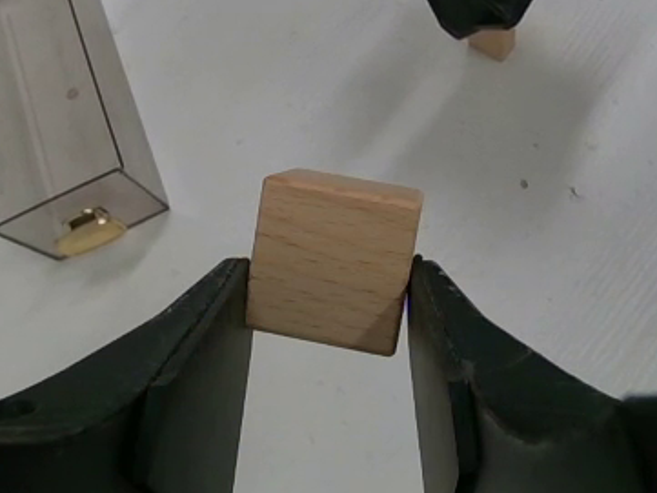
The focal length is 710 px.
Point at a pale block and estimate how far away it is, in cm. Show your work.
Position in the image: (335, 230)
Opposite edges: (254, 247), (408, 273)
Apparent span = √((408 - 254)² + (273 - 247)²) = 156 px
Actual span ≈ 2.9 cm
Depth = focal length × actual span / apparent span = 710 × 2.9 / 156 = 13.2 cm
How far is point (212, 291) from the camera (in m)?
0.122
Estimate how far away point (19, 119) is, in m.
0.475
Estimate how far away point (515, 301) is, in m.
0.381
